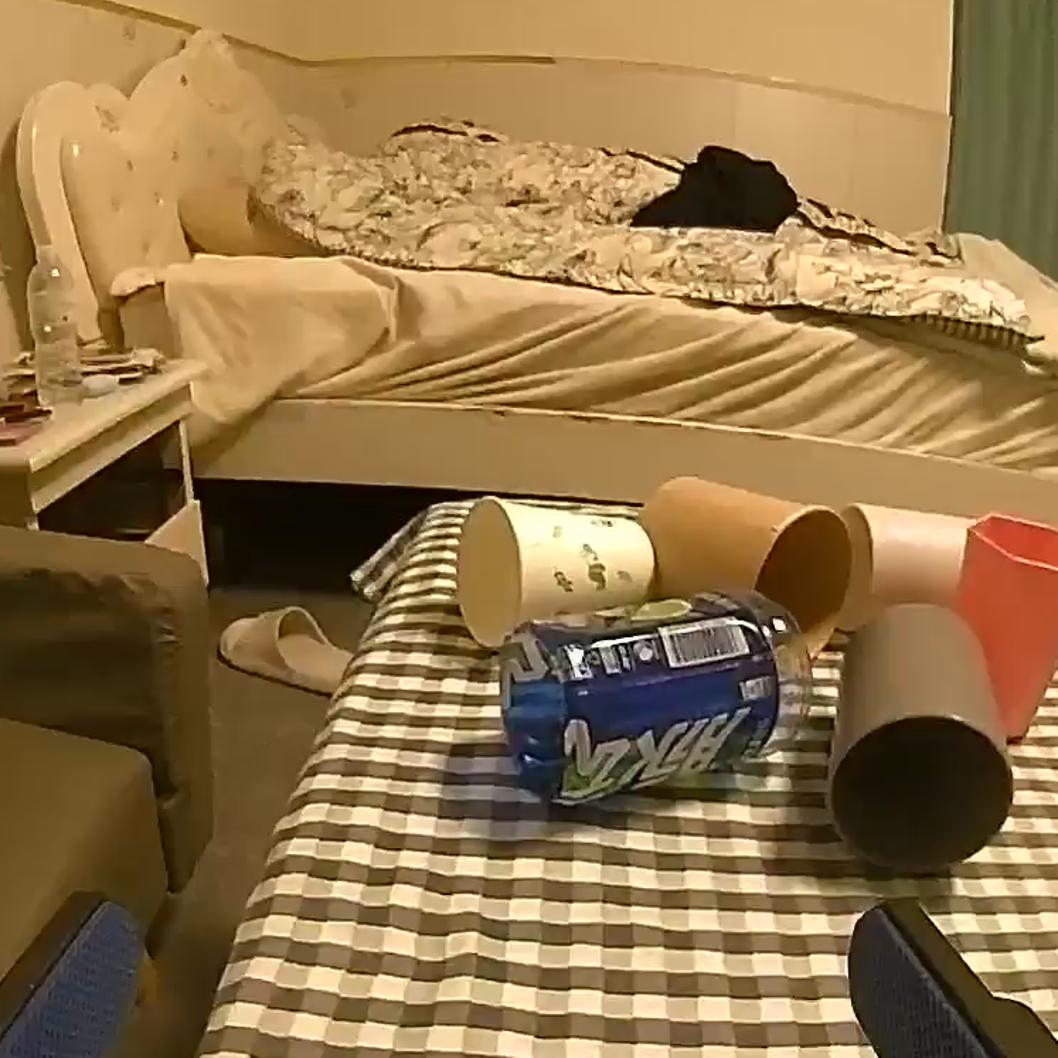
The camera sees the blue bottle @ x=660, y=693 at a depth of 12 in.
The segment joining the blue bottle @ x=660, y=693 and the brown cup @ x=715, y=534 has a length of 5 in.
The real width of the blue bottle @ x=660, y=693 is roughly 3 in.
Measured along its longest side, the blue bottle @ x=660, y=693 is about 5 in.
